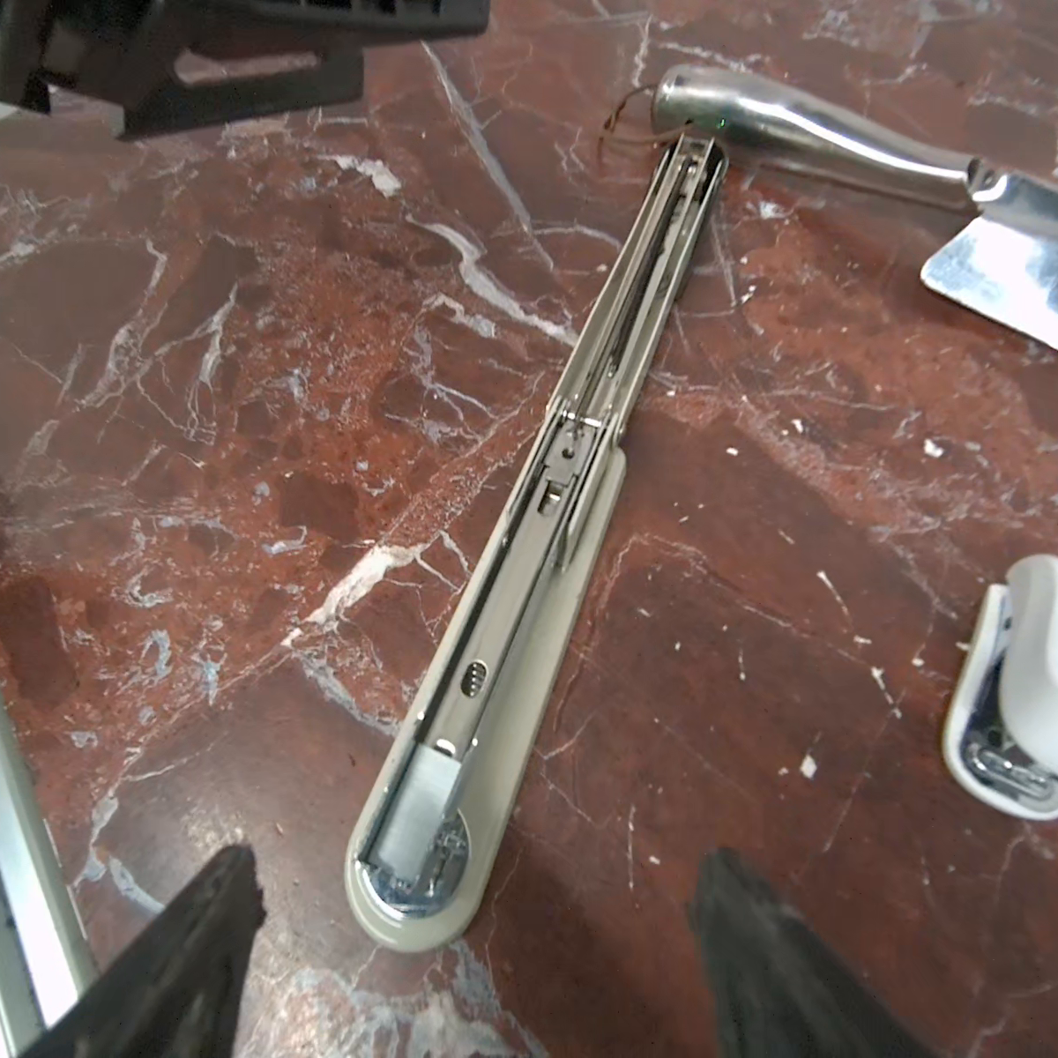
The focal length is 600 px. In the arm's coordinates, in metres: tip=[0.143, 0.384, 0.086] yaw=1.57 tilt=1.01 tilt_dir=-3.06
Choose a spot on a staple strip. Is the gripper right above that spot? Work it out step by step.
Staple strip: pixel (420, 800)
Where the gripper would land: (496, 888)
Error right in the picture ≈ -0.015 m
Error up in the picture ≈ 0.016 m
Picture right, in the arm's axes = (cos(yaw), sin(yaw)) = (cos(1.57), sin(1.57)) = (0.001, 1.000)
Picture up, in the arm's axes = (-sin(yaw), cos(yaw)) = (-1.000, 0.001)
Move = error right × picture right + error up × picture up = -0.015 × (0.001, 1.000) + 0.016 × (-1.000, 0.001) = (-0.016, -0.015) m
Goal = tip + move = (0.143, 0.384) + (-0.016, -0.015) = (0.127, 0.369) m
Length of the move = √((-0.016)² + (-0.015)²) = 0.022 m
Lined up (within 0.02 m)? 0.022 ≥ 0.02, so no
